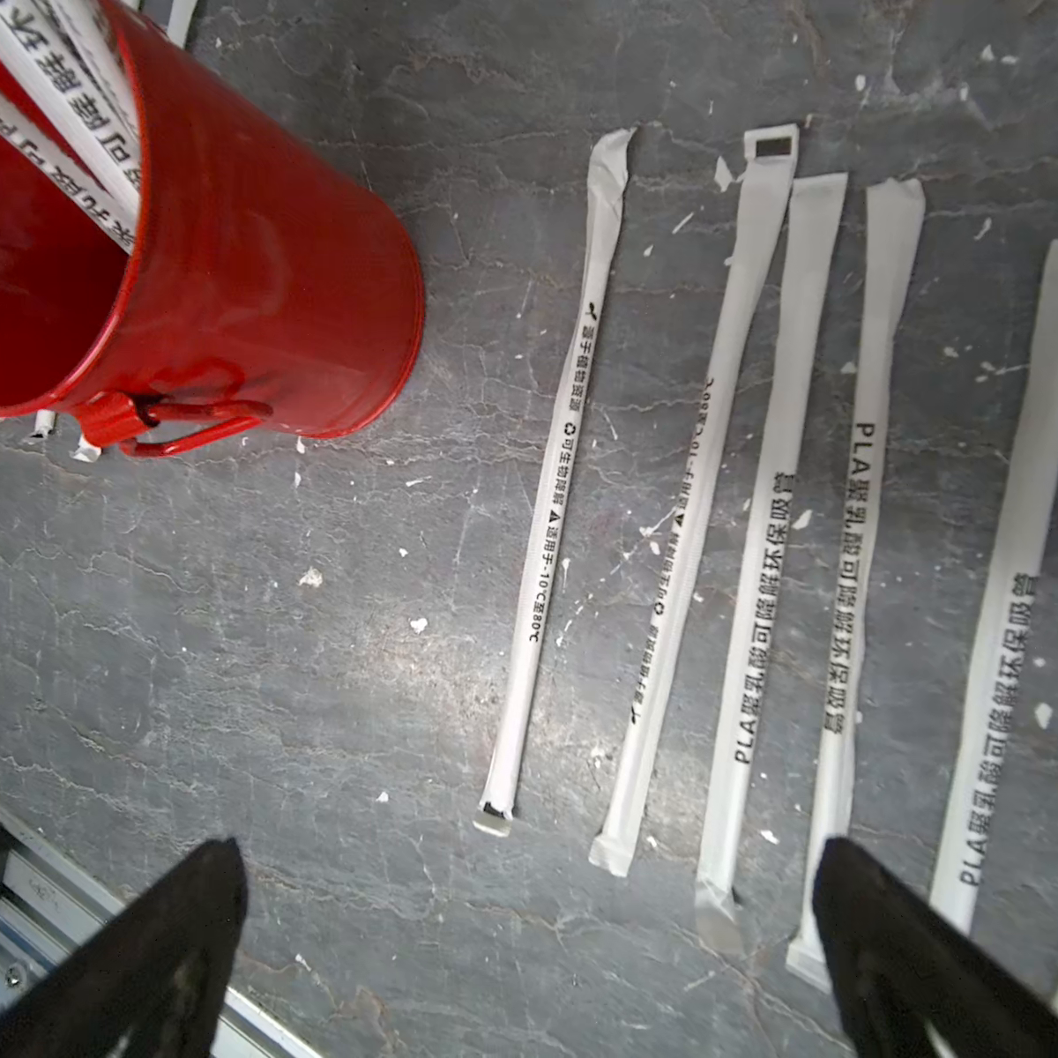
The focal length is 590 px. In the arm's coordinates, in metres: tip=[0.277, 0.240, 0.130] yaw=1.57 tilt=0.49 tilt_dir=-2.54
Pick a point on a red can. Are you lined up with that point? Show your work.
Red can: pixel (254, 321)
Where the gripper would land: (638, 665)
Gap right in the image: about -0.087 m
Gap up in the image: about 0.097 m
Image right, in the arm's axes = (cos(yaw), sin(yaw)) = (cos(1.57), sin(1.57)) = (0.001, 1.000)
Image up, in the arm's axes = (-sin(yaw), cos(yaw)) = (-1.000, 0.001)
Move = gap right * image right + gap up * image up = -0.087 * (0.001, 1.000) + 0.097 * (-1.000, 0.001) = (-0.097, -0.087) m
Goal = tip + move = (0.277, 0.240) + (-0.097, -0.087) = (0.180, 0.153) m
Distance to move = sqrt((-0.097)^2 + (-0.087)^2) = 0.130 m
Lined up (within 0.02 m)? 0.130 >= 0.02, so no
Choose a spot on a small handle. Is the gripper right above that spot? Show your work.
Small handle: pixel (236, 416)
Where the gripper would land: (638, 665)
Gap right in the image: about -0.102 m
Gap up in the image: about 0.076 m
Image right, in the arm's axes = (cos(yaw), sin(yaw)) = (cos(1.57), sin(1.57)) = (0.001, 1.000)
Image up, in the arm's axes = (-sin(yaw), cos(yaw)) = (-1.000, 0.001)
Move = gap right * image right + gap up * image up = -0.102 * (0.001, 1.000) + 0.076 * (-1.000, 0.001) = (-0.076, -0.102) m
Goal = tip + move = (0.277, 0.240) + (-0.076, -0.102) = (0.201, 0.138) m
Distance to move = sqrt((-0.076)^2 + (-0.102)^2) = 0.127 m
Lined up (within 0.02 m)? 0.127 >= 0.02, so no
